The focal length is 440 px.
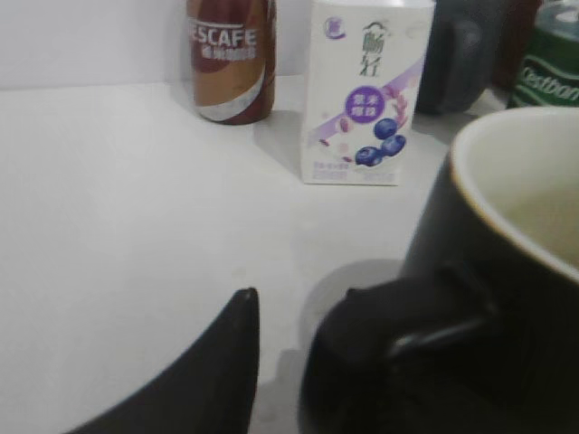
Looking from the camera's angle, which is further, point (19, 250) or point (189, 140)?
point (189, 140)

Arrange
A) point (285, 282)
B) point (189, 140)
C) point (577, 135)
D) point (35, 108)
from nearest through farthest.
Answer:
point (577, 135)
point (285, 282)
point (189, 140)
point (35, 108)

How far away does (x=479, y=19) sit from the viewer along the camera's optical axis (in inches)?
11.00

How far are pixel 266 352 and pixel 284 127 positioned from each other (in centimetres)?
17.8

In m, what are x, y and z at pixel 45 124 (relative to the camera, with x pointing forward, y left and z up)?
(0.291, 0.158, 0.050)

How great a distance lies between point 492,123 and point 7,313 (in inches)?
6.82

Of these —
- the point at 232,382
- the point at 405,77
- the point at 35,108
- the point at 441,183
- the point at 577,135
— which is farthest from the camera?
the point at 35,108

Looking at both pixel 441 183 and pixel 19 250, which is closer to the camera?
pixel 441 183

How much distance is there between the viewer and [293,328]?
164 mm

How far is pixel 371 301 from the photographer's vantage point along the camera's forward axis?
8.3cm

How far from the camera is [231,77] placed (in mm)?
278

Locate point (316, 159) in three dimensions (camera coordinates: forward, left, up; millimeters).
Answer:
(235, -14, 22)

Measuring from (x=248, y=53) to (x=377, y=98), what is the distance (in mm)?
98

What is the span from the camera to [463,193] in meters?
0.089

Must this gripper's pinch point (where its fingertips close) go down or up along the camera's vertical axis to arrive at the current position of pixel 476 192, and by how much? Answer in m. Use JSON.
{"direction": "up", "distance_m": 0.034}

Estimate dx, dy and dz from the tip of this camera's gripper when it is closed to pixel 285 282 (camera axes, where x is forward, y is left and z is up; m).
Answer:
(0.062, 0.004, -0.001)

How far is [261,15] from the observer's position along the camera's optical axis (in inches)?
10.48

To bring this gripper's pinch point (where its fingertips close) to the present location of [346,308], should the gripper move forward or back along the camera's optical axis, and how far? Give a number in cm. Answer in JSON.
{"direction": "back", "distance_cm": 3.7}

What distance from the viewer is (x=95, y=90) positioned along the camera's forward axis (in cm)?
33.8

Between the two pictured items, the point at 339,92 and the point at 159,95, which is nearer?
the point at 339,92

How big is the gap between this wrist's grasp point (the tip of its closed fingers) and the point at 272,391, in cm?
3.7

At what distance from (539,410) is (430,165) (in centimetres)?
20.0

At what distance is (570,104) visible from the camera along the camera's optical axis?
8.90 inches

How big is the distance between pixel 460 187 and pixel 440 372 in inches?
1.41

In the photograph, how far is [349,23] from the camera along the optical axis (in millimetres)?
196

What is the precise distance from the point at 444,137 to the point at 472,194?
0.739ft

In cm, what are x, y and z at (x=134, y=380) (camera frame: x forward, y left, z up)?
(14.4, 5.0, -5.7)
